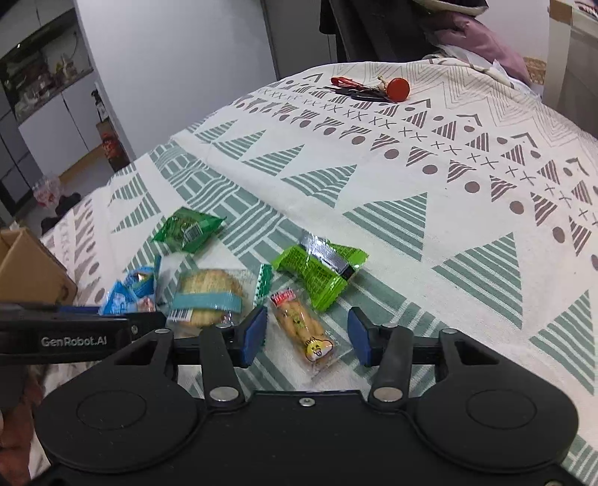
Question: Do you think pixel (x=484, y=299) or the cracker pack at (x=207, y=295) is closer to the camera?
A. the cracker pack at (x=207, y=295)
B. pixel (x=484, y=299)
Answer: B

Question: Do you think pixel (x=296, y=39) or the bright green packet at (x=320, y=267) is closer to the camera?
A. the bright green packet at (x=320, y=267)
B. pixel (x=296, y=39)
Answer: A

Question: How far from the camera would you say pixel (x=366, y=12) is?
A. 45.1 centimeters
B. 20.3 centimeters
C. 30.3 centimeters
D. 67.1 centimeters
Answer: A

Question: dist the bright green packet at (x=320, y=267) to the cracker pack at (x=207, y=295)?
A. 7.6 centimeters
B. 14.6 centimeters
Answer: A

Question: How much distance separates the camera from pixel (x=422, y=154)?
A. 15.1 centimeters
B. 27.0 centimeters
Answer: B

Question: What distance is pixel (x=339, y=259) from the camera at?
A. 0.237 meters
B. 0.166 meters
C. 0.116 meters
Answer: B

